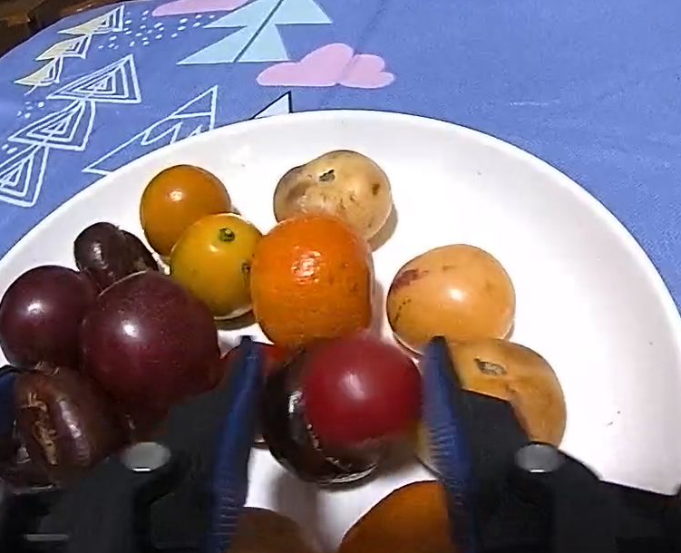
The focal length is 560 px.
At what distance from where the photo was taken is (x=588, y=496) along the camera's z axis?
6.9 cm

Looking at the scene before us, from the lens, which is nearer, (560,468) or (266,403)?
(560,468)

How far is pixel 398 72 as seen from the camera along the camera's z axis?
315 mm

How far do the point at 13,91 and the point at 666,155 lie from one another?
0.486 m

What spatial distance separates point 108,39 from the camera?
1.420ft

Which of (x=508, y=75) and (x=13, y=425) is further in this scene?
(x=508, y=75)

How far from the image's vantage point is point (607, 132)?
0.252 meters

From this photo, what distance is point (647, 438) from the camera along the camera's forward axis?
131 mm

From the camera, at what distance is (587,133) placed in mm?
253

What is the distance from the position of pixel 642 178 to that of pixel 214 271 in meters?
0.191

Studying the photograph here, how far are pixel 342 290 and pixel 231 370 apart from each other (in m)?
0.058

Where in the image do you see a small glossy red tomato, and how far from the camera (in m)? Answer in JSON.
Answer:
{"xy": [361, 389], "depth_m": 0.115}

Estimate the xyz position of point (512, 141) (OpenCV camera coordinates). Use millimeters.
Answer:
(84, -64, 258)

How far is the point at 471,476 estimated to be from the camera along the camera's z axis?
0.078 m

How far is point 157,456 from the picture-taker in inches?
3.22

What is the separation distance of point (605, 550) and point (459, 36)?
33.2 cm

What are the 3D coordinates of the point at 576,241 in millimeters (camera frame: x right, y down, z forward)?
(79, -10, 176)

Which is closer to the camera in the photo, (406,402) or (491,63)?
(406,402)
